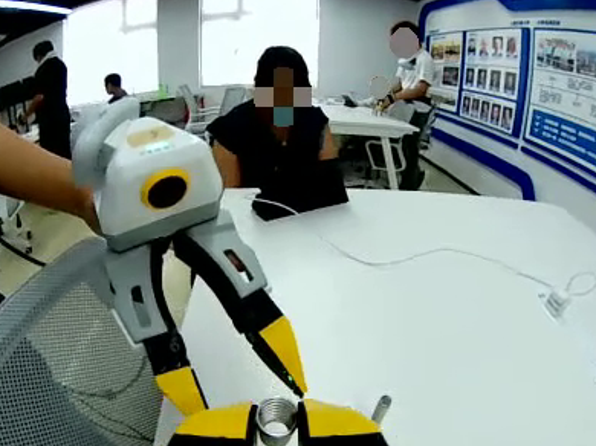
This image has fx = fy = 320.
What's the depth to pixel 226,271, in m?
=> Approximately 0.190 m.
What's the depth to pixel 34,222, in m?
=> Approximately 2.319 m.
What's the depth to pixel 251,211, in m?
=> Approximately 0.697 m.
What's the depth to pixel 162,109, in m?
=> Approximately 4.191 m.
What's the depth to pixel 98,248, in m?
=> Approximately 0.290 m.
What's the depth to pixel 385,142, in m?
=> Approximately 2.174 m.
